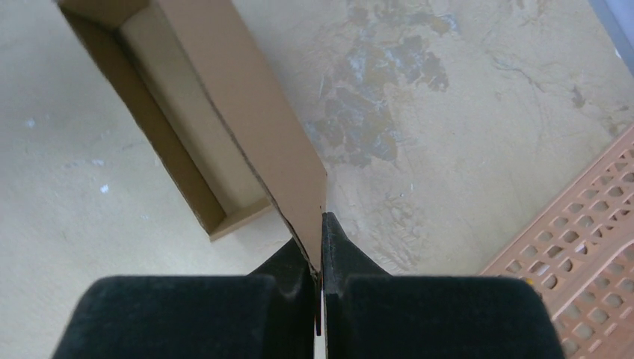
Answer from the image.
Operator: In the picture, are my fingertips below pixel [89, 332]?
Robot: No.
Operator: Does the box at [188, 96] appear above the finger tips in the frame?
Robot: Yes.
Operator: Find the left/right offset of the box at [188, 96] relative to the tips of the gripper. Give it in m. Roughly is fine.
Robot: 0.11 m left.
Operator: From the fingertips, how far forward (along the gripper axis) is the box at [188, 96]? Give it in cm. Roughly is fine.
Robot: 14 cm.
